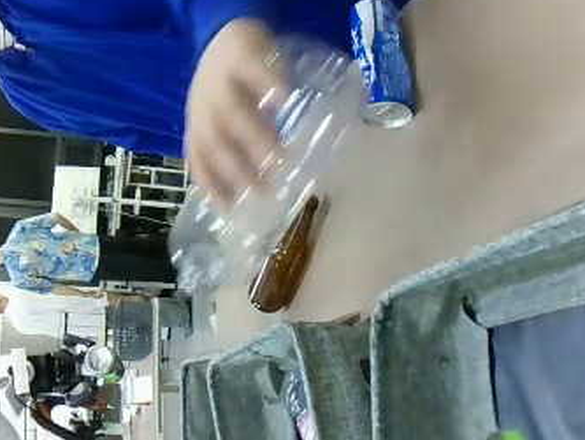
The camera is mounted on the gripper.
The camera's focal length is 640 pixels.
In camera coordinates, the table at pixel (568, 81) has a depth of 41 centimetres.
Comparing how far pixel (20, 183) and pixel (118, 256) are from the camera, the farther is pixel (20, 183).
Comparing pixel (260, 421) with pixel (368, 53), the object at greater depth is pixel (260, 421).
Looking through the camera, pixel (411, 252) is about 59 centimetres away.
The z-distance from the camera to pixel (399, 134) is 62 centimetres.
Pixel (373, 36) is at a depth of 60 centimetres.
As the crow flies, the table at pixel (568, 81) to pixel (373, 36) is 24 centimetres.
